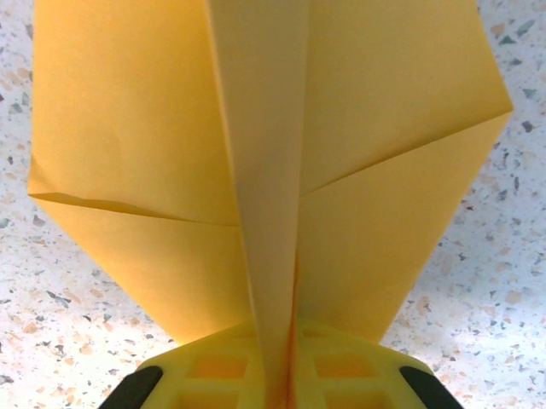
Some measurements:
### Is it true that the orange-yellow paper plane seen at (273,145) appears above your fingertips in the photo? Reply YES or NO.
YES.

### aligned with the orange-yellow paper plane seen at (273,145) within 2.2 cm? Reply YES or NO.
NO.

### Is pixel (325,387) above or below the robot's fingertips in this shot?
Below.

